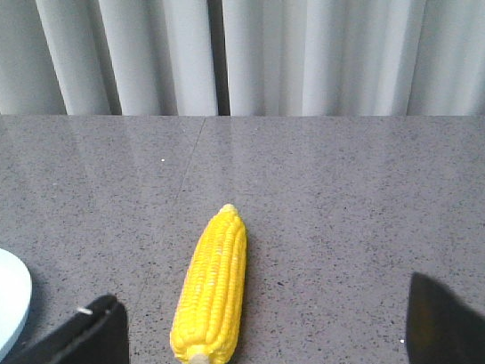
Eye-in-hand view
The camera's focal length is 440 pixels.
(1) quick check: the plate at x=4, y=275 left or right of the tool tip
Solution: Left.
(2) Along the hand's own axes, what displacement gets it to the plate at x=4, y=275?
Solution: 23.3 centimetres to the left; 12.7 centimetres down; 24.5 centimetres forward.
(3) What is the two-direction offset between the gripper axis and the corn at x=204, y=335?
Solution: 4.3 centimetres to the left; 11.8 centimetres down.
